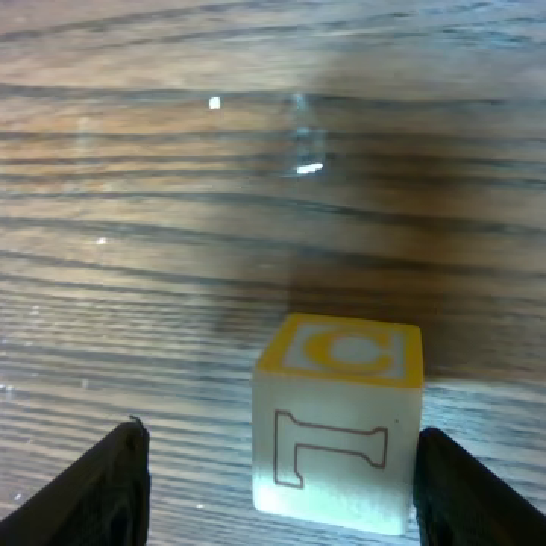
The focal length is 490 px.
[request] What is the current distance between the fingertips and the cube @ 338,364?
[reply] Around 2.0 centimeters to the cube @ 338,364.
